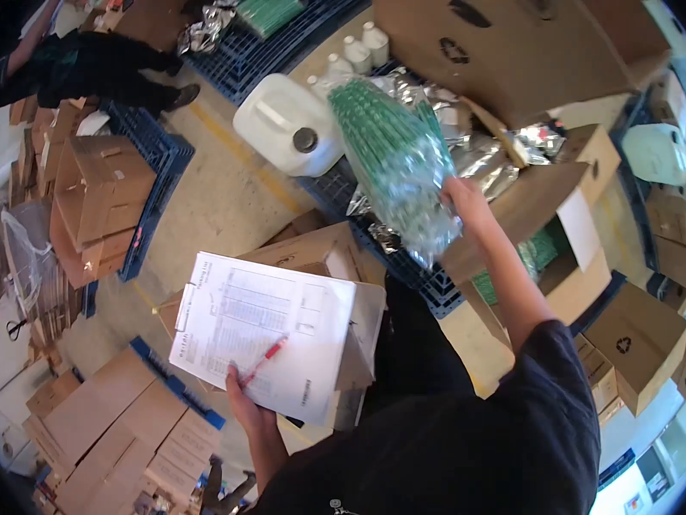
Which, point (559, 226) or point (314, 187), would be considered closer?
point (559, 226)

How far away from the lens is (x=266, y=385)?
1.163 feet

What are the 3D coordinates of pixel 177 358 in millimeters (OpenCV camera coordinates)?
(-294, 178, 375)

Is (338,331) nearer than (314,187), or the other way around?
(338,331)

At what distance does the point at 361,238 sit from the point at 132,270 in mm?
1555

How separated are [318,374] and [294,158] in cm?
51.2

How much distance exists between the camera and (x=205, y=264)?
0.435 meters

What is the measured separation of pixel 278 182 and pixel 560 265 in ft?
3.960

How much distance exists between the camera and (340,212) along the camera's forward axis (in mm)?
1058

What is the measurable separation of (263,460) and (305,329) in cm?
22.5

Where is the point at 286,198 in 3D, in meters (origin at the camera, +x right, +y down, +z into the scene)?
(-0.267, -0.275, 1.197)

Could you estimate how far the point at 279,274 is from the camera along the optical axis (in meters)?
0.407

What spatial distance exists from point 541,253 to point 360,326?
63.3 cm

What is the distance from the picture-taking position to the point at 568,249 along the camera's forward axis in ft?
2.062

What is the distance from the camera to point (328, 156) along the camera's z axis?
718 mm

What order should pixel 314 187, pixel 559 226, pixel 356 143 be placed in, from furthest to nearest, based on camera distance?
pixel 314 187 > pixel 559 226 > pixel 356 143

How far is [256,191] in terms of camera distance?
122.9cm

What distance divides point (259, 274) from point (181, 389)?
2046 mm

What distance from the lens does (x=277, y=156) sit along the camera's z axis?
630 millimetres

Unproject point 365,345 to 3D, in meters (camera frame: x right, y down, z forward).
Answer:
(0.049, 0.197, 0.573)

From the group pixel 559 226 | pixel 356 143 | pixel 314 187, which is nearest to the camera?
pixel 356 143

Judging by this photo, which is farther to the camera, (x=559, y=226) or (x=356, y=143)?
(x=559, y=226)

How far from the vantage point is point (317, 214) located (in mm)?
1170
